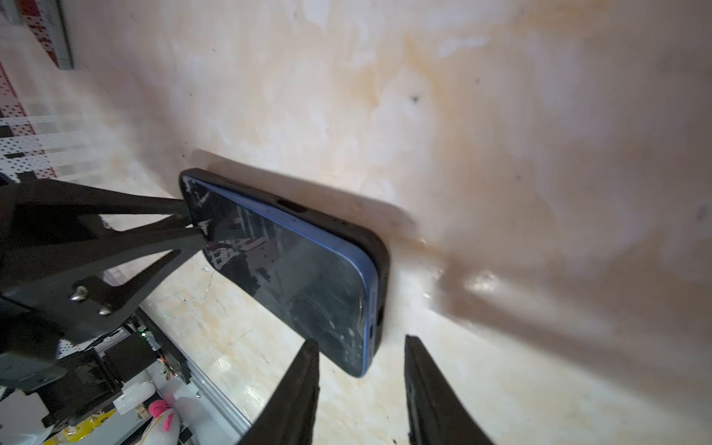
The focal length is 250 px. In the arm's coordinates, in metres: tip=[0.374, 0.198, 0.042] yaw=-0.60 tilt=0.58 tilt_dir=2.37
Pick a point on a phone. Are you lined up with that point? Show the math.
Phone: at (307, 261)
Going straight down, the gripper lands at: (378, 330)
Gap right in the picture: about -0.032 m
Gap up in the picture: about 0.024 m
Picture right, in the arm's axes = (cos(yaw), sin(yaw)) = (cos(-0.60), sin(-0.60)) = (0.825, -0.565)
Picture up, in the arm's axes = (-sin(yaw), cos(yaw)) = (0.565, 0.825)
Move = gap right * picture right + gap up * picture up = -0.032 * (0.825, -0.565) + 0.024 * (0.565, 0.825) = (-0.013, 0.038) m
New position = tip + move = (0.374, 0.198) + (-0.013, 0.038) = (0.361, 0.236) m
Distance to move = sqrt((-0.013)^2 + 0.038^2) = 0.040 m
Lined up (within 0.02 m)? 0.040 >= 0.02, so no
